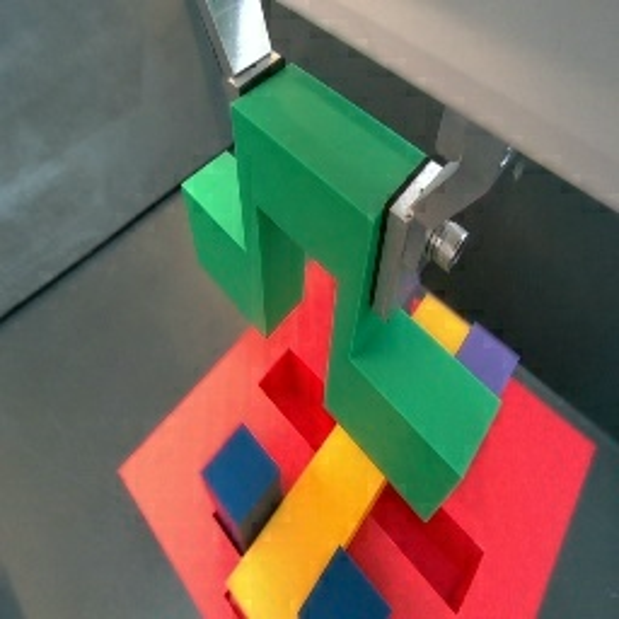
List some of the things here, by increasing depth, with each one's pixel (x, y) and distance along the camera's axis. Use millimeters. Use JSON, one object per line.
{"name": "blue block", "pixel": [243, 482], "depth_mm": 192}
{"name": "yellow block", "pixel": [325, 508], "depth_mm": 211}
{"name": "purple block", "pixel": [482, 354], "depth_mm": 225}
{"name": "red board", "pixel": [492, 550], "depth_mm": 226}
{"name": "yellow block", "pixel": [436, 317], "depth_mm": 273}

